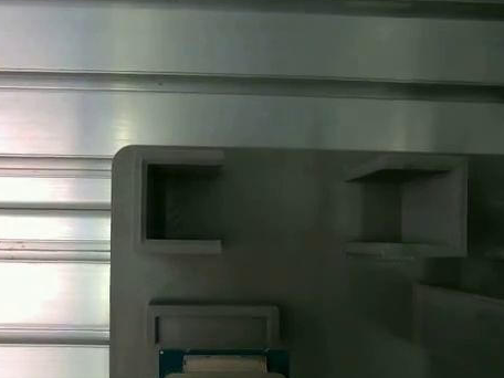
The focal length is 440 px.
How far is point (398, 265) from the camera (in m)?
0.20
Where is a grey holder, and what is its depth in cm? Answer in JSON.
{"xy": [413, 193], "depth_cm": 19.0}
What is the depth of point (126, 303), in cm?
19.9
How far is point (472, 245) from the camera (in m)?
0.20
